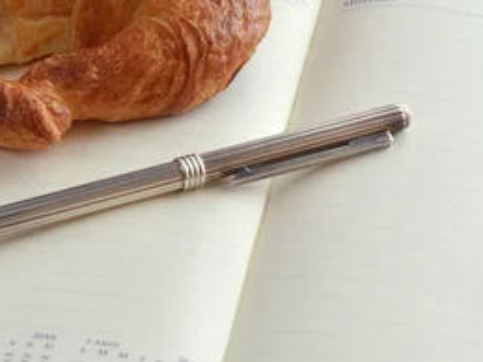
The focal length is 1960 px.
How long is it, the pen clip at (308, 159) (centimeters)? 4.5 centimeters
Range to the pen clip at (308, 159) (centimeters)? 50.9 centimeters
